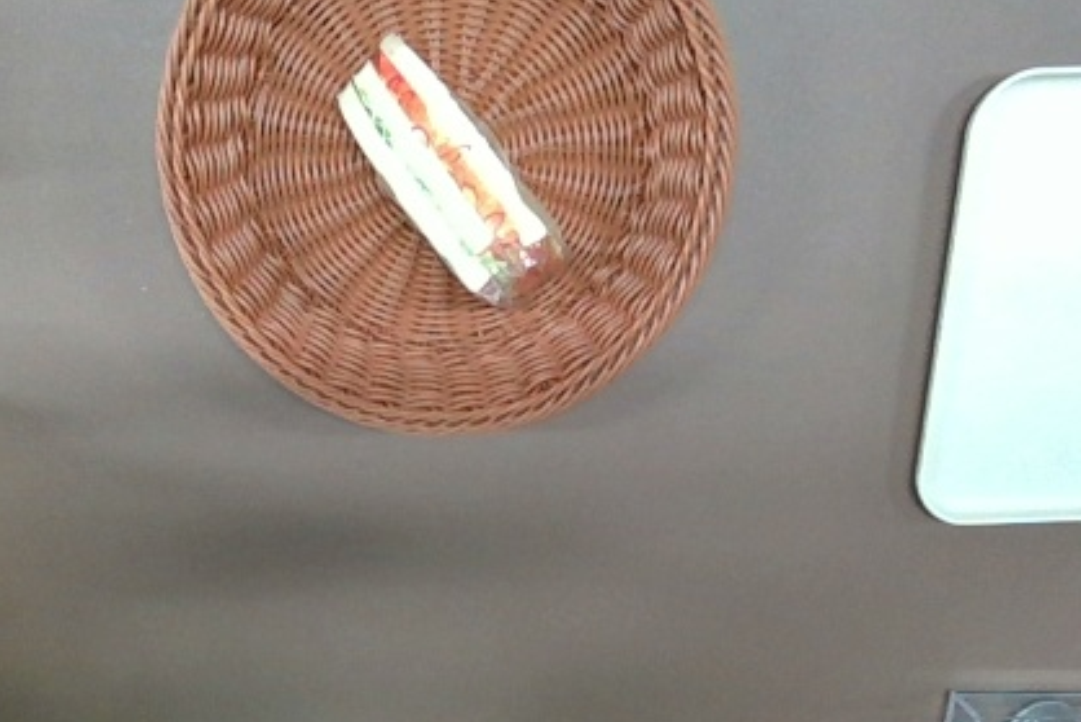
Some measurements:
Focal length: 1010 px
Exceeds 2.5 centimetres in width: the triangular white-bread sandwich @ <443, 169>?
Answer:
yes
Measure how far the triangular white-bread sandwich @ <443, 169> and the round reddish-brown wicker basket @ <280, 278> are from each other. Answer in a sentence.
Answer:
A straight line from the triangular white-bread sandwich @ <443, 169> to the round reddish-brown wicker basket @ <280, 278> would be 13.5 centimetres long.
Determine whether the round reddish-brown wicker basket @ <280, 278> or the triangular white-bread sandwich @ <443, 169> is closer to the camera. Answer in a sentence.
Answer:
Looking at the round reddish-brown wicker basket @ <280, 278> and the triangular white-bread sandwich @ <443, 169>, what sits nearer the lens is the triangular white-bread sandwich.
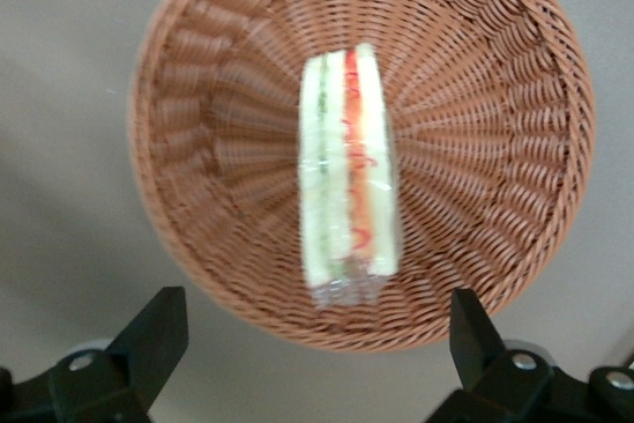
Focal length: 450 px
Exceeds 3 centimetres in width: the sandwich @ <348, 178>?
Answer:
yes
